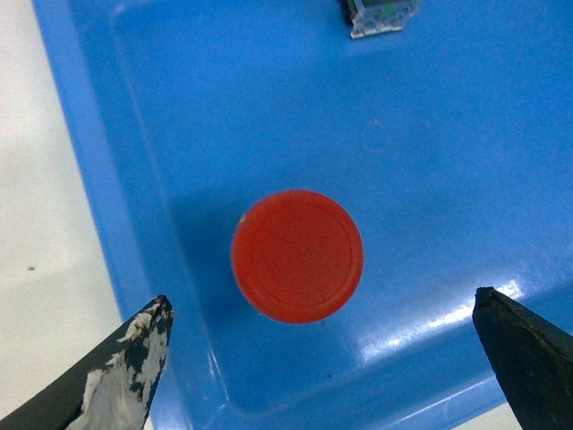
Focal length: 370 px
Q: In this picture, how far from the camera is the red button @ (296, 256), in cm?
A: About 10.5 centimetres
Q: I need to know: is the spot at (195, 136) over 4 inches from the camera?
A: Yes
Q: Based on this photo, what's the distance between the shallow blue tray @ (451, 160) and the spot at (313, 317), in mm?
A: About 140 millimetres
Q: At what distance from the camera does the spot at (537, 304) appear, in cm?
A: About 18.7 centimetres
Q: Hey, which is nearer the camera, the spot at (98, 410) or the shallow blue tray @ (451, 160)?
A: The spot at (98, 410)
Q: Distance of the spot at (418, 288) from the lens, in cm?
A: About 18.4 centimetres
